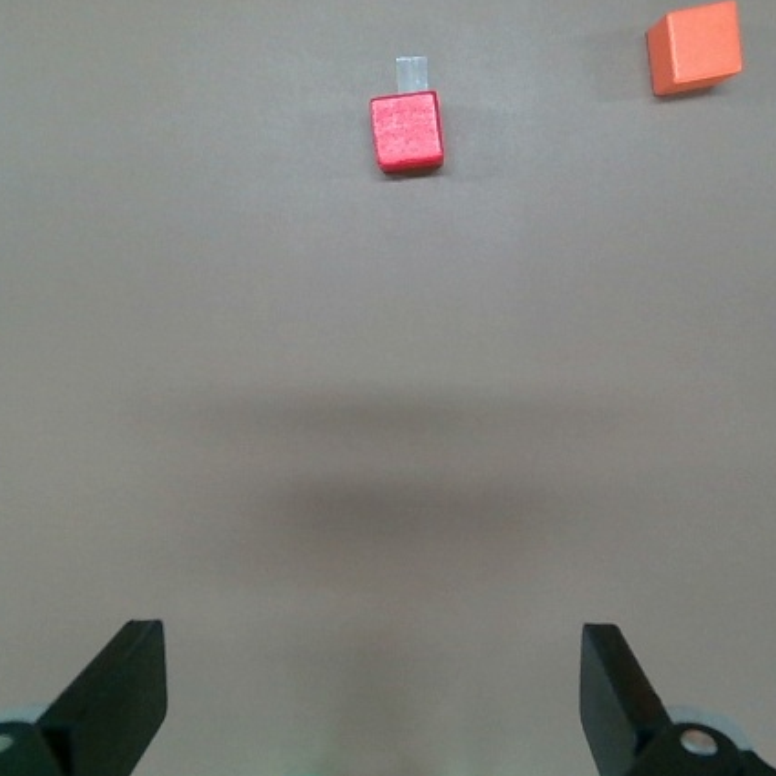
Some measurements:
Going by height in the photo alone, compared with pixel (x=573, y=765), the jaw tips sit higher.
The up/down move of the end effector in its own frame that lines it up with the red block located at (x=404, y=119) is 0.22 m up.
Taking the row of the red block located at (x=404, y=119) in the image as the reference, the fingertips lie below it.
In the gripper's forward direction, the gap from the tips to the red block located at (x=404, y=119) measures 0.38 m.
